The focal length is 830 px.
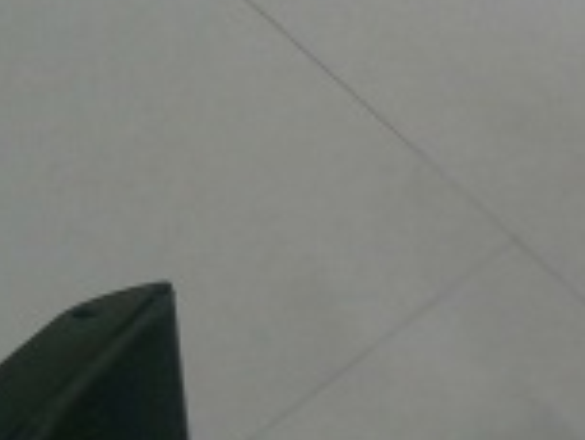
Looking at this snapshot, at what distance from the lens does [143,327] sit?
0.09 metres

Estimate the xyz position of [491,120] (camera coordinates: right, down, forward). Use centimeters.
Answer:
(4.4, -2.2, 18.2)

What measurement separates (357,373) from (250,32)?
9.2 cm

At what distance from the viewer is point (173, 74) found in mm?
200

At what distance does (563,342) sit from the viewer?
0.491 ft

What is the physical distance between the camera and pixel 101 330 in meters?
0.08

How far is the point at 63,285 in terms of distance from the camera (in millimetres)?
171

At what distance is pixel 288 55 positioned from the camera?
0.20m

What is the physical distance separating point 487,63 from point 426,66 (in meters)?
0.01

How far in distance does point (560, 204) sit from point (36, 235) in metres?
0.11

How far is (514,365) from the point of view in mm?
148

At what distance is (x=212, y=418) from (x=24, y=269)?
0.166ft

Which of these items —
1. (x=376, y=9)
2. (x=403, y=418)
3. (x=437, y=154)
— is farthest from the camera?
(x=376, y=9)

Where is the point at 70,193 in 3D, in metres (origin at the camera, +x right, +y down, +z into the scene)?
(-0.044, -0.005, 0.184)

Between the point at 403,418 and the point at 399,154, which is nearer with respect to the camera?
the point at 403,418

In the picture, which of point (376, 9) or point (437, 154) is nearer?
point (437, 154)

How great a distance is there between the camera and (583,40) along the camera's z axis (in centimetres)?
19.3

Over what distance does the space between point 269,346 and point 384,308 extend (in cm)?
2.3

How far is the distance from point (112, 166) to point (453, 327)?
0.08 m

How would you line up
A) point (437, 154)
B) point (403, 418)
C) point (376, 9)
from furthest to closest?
point (376, 9) → point (437, 154) → point (403, 418)

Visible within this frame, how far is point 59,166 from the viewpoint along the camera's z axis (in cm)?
18.8

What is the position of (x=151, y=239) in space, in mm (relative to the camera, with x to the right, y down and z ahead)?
(-27, 4, 175)
